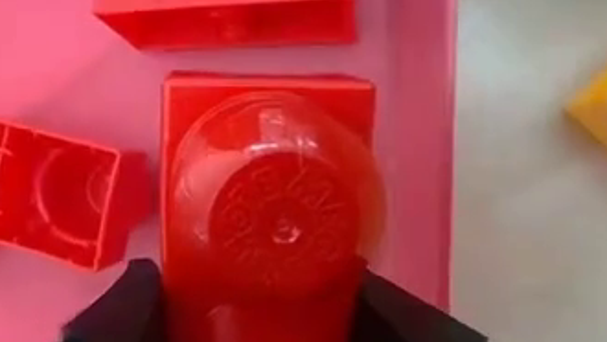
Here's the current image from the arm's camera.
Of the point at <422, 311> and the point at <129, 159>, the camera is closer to the point at <422, 311>.
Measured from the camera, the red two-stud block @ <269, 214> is eight centimetres away.
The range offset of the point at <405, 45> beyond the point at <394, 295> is seven centimetres.
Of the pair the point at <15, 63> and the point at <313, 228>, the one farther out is the point at <15, 63>.
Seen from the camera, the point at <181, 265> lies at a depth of eight centimetres.
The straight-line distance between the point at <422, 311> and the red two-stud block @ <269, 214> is three centimetres.
